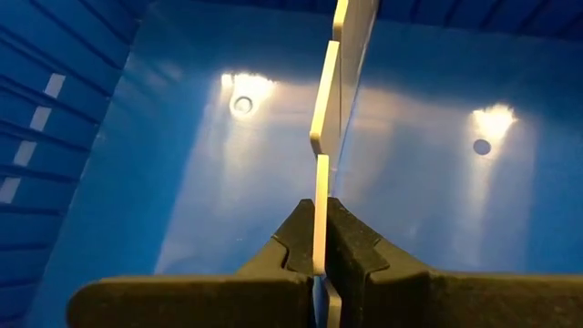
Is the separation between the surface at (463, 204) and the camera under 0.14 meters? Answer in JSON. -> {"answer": false}
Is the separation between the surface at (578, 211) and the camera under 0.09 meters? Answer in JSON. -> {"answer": false}
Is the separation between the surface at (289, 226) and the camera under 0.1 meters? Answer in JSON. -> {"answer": true}
